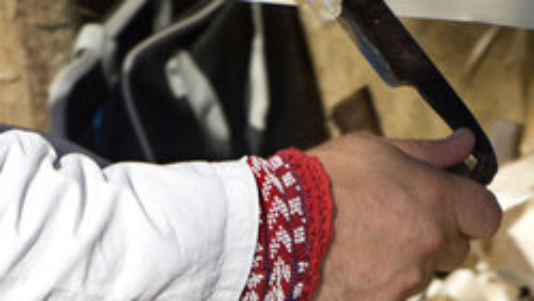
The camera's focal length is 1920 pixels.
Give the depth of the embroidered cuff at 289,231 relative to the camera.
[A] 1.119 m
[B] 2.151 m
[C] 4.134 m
A
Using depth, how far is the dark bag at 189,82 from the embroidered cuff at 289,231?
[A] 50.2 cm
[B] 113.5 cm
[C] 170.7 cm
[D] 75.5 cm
D
